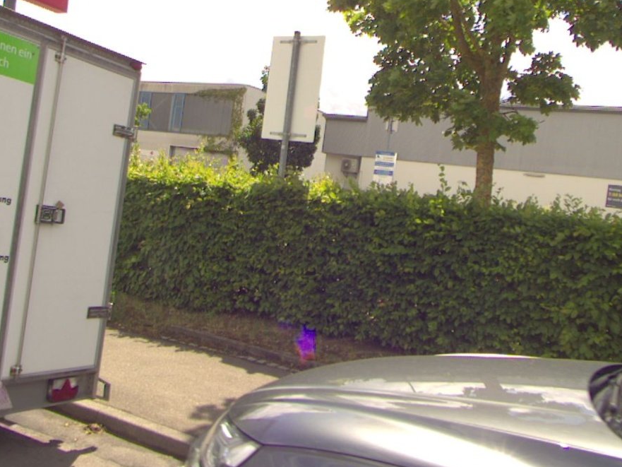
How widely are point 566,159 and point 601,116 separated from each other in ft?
9.41

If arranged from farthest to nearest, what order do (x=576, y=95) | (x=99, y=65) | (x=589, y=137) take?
1. (x=589, y=137)
2. (x=576, y=95)
3. (x=99, y=65)

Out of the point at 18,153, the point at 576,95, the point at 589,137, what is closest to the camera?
the point at 18,153

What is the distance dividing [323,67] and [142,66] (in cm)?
406

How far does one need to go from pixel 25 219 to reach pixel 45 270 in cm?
32

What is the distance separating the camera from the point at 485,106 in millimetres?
6765

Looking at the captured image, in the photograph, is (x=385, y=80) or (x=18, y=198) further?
(x=385, y=80)

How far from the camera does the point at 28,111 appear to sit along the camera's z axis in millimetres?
3653

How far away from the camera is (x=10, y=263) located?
3648 mm

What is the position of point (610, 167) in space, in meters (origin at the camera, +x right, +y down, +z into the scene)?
(16.37, -3.48, 38.50)

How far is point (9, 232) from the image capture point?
11.9ft

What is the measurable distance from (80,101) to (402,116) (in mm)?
4809

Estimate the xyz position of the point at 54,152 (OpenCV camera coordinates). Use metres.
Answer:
(-1.43, -0.43, 3.84)

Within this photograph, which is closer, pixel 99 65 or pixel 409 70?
pixel 99 65

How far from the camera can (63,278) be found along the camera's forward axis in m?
3.96

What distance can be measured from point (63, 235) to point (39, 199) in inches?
10.5

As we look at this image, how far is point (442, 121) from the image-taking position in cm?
699

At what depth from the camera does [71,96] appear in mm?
3875

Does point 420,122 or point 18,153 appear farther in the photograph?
point 420,122

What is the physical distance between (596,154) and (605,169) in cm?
95

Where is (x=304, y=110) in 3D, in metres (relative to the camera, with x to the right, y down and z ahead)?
(-0.08, -1.39, 8.19)

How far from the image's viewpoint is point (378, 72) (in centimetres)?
820

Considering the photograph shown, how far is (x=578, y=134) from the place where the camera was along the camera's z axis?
39.4 m
